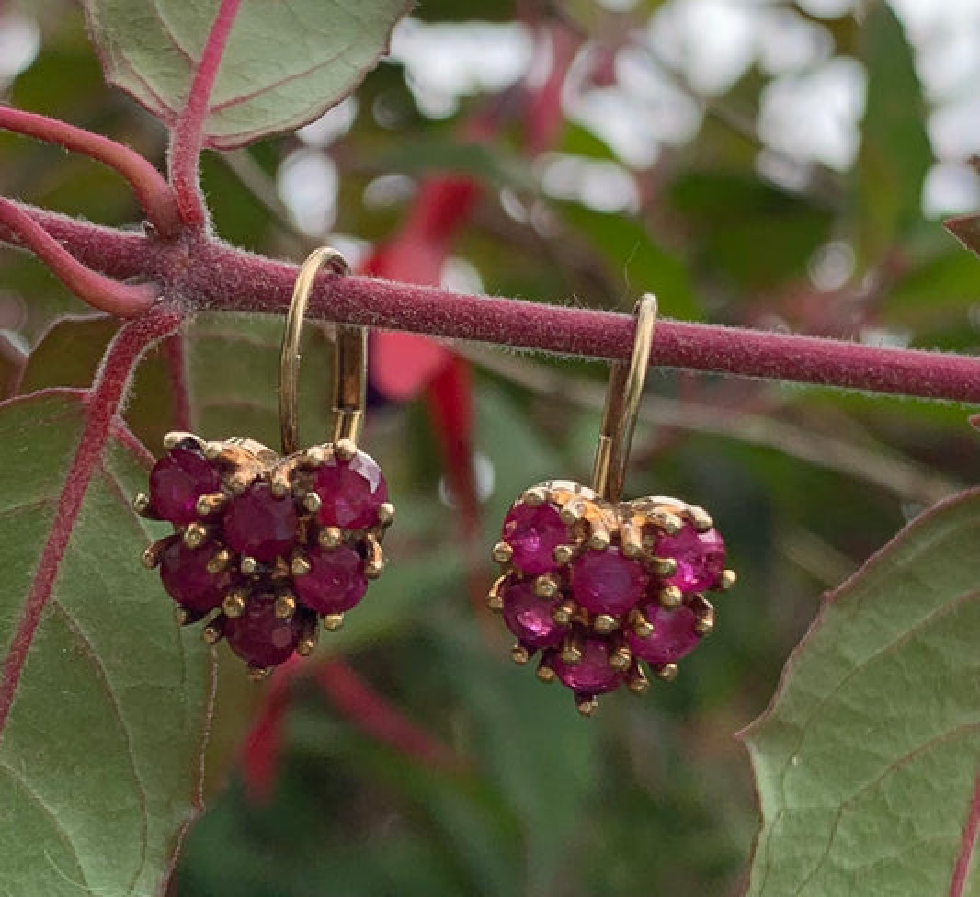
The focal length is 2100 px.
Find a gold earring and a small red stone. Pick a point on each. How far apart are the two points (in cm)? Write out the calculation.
Gold earring: at (274, 511), depth ≈ 9.0 cm
Small red stone: at (181, 484), depth ≈ 9.1 cm
Difference in the image plane ≈ 0.4 cm
Depth difference = 9.1 - 9.0 = 0.1 cm
Distance = √(difference in the image plane² + depth difference²) = √(0.4² + 0.1²) = 0.4 cm
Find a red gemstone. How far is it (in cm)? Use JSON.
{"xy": [350, 491], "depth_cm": 9.1}
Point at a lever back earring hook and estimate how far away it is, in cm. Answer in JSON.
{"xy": [341, 359], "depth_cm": 10.1}
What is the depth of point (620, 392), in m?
0.098
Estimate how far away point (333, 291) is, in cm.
9.4
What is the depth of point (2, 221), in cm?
8.9
